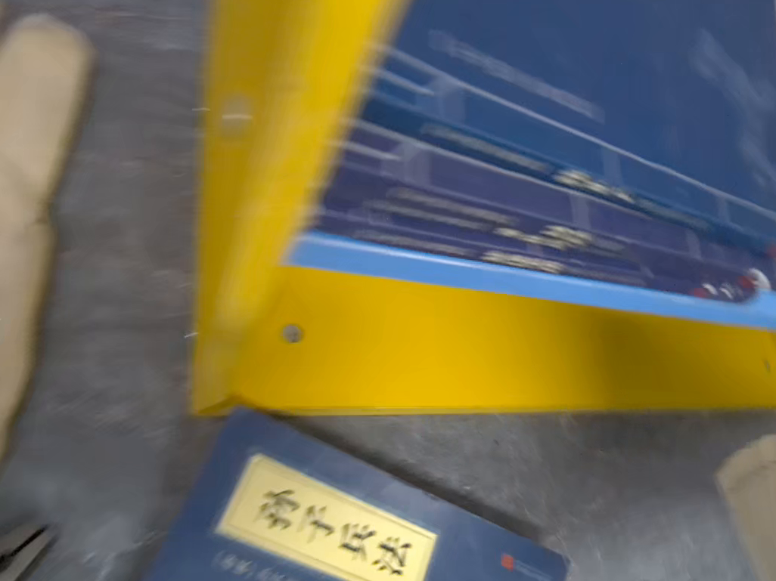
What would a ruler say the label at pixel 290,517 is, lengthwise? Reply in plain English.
9 centimetres end to end.
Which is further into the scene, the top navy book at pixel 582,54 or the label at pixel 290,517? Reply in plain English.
The label, it's more distant.
